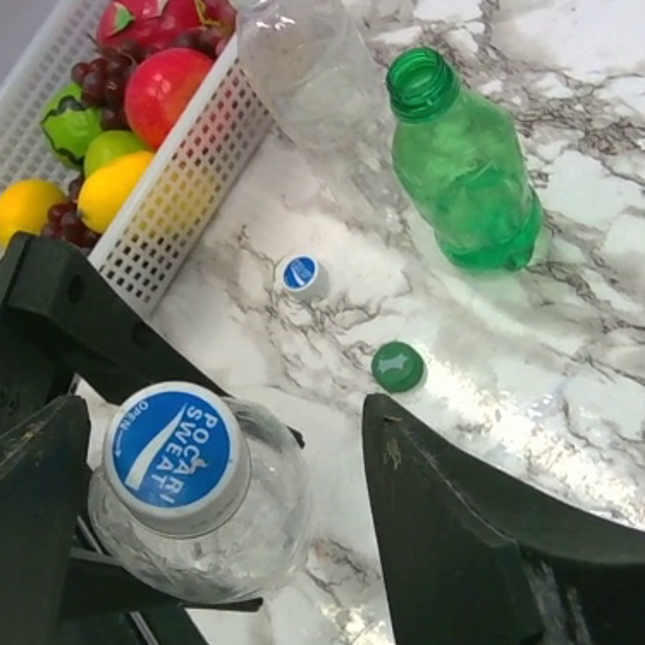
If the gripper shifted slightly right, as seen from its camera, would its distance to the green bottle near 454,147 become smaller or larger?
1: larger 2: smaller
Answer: 2: smaller
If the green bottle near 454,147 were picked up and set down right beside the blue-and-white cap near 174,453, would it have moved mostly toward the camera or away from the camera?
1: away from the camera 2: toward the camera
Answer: 2: toward the camera
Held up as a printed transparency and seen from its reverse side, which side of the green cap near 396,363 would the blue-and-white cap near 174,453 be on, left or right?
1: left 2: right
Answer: 2: right
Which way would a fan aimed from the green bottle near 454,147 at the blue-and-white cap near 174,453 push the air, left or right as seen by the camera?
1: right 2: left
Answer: 2: left
